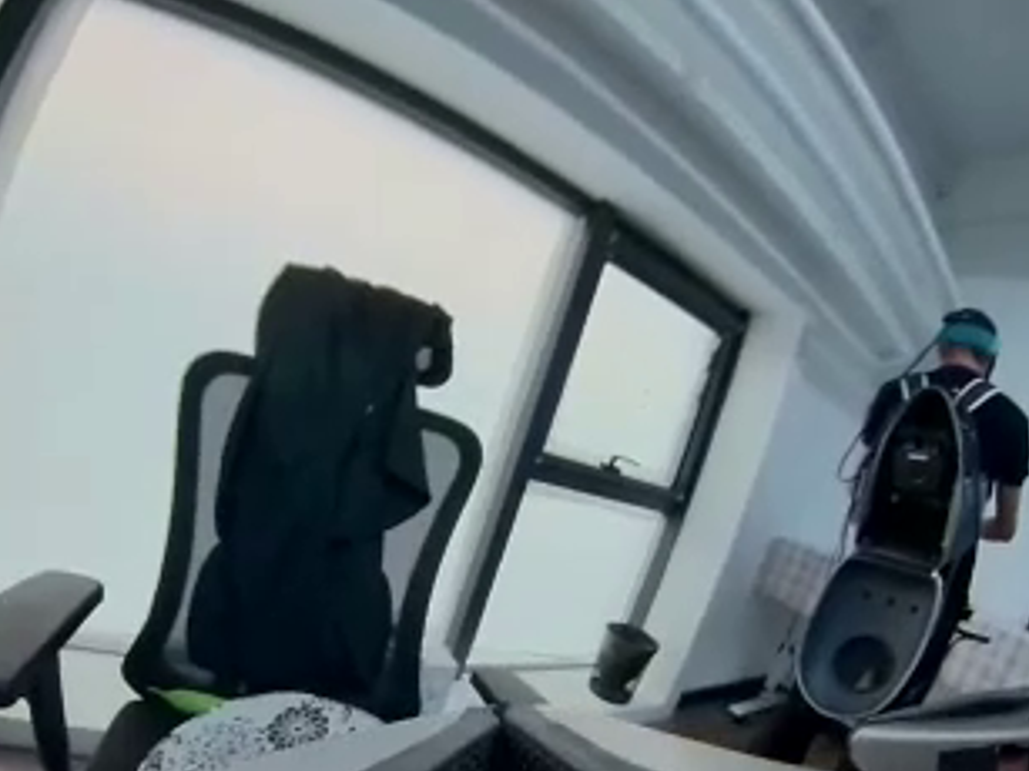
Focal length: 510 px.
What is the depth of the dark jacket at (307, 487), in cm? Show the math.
Actual span ≈ 32.8 cm
Opposite edges: (222, 480), (426, 499)
Apparent span = √((426 - 222)² + (499 - 480)²) = 205 px
Distance = focal length × actual span / apparent span = 510 × 32.8 / 205 = 81.6 cm
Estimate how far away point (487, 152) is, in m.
1.333
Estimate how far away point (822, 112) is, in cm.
104.9
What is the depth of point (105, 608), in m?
1.180
